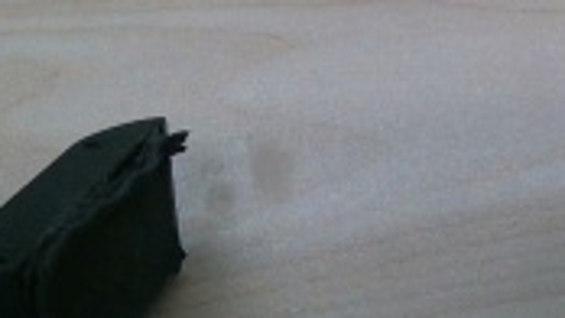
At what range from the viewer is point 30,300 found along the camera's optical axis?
0.07 meters

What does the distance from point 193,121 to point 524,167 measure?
2.14 inches

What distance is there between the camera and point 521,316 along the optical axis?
9.7 centimetres

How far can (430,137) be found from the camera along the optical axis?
112 mm

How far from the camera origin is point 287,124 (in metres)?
0.12

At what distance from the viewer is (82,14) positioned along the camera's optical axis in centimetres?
13.3

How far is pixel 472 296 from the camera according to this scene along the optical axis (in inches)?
3.93

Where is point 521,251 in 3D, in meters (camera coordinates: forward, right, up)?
(0.101, 0.036, -0.014)

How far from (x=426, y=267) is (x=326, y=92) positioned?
3.4 cm

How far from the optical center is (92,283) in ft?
0.25

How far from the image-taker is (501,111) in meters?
0.11

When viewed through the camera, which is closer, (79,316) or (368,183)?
(79,316)

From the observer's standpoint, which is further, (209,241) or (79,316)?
(209,241)

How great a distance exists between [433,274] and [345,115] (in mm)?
30

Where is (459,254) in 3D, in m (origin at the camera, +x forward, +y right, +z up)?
(0.103, 0.026, -0.014)

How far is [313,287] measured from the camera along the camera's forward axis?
0.341ft

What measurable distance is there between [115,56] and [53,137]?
0.057ft

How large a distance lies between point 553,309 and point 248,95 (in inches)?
2.34

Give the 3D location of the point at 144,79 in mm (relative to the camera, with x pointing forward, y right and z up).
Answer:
(124, -23, 14)

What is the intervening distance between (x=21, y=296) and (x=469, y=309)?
0.196 ft
